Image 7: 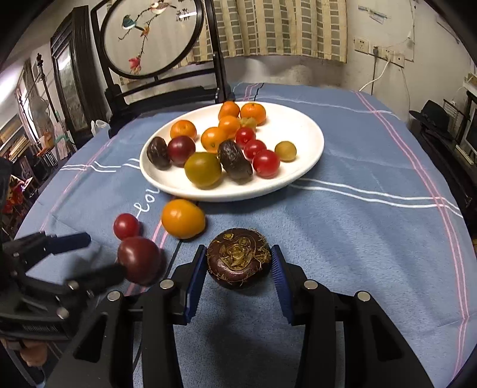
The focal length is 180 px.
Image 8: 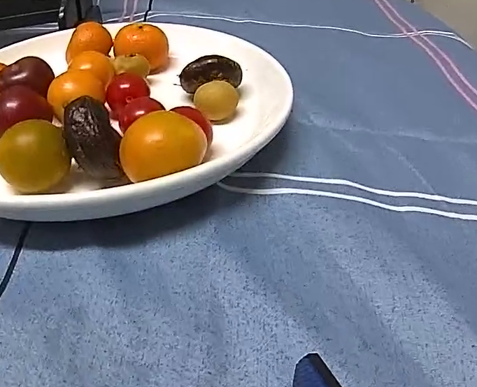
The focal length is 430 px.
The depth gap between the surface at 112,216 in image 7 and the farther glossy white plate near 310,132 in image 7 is 3 cm.
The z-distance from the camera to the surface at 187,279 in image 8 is 18 cm.
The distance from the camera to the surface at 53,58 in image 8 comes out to 34 cm.
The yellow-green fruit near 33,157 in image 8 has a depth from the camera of 19 cm.
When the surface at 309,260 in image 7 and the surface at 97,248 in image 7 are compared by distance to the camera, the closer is the surface at 309,260 in image 7.
